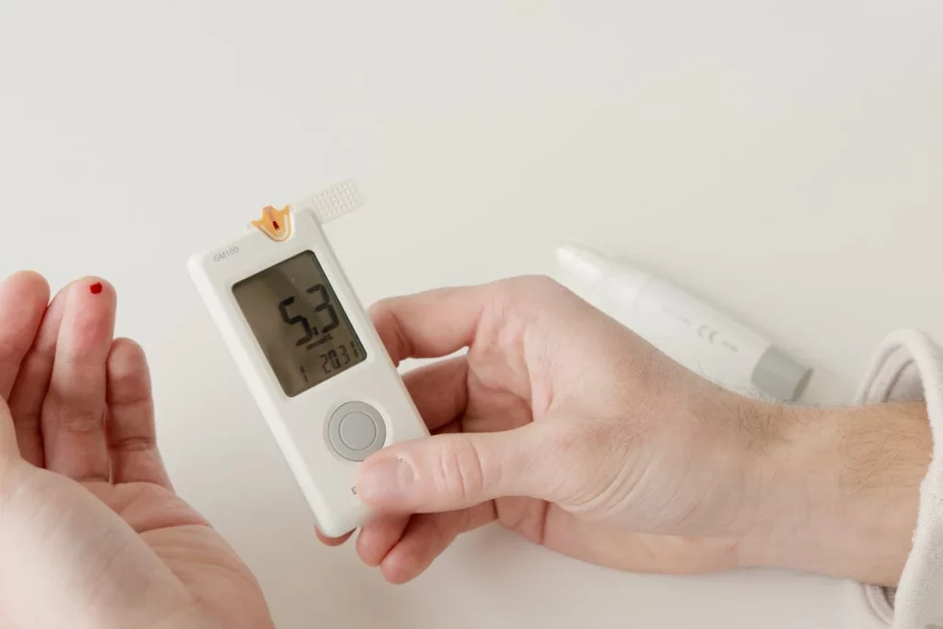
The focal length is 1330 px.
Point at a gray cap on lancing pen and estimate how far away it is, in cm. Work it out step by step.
Pixel: (780, 375)
Endpoints: (757, 362), (803, 389)
Apparent span = √((803 - 757)² + (389 - 362)²) = 53 px
True span ≈ 1.8 cm
Distance from the camera = focal length · true span / apparent span = 1330 · 1.8 / 53 = 45.2 cm
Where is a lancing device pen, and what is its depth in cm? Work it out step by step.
Pixel: (684, 325)
Endpoints: (556, 253), (801, 391)
Apparent span = √((801 - 556)² + (391 - 253)²) = 281 px
True span ≈ 10.0 cm
Distance from the camera = focal length · true span / apparent span = 1330 · 10.0 / 281 = 47.3 cm
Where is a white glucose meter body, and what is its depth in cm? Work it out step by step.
Pixel: (307, 355)
Endpoints: (252, 223), (368, 514)
Apparent span = √((368 - 252)² + (514 - 223)²) = 313 px
True span ≈ 9.7 cm
Distance from the camera = focal length · true span / apparent span = 1330 · 9.7 / 313 = 41.2 cm
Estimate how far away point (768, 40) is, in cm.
54.8
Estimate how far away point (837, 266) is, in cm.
48.7
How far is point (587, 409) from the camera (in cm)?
40.4
